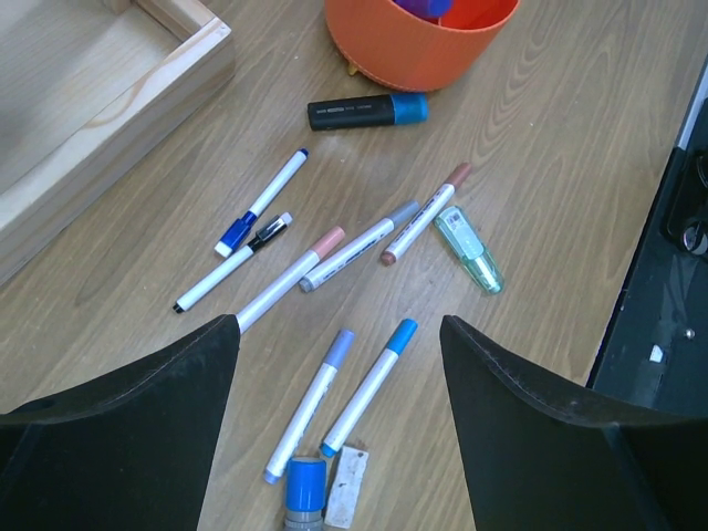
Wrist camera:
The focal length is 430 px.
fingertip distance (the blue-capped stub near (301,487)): 19.7 centimeters
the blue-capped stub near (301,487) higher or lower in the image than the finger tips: Lower
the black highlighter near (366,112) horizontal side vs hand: Right
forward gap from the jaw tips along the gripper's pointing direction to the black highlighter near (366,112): 26.2 centimeters
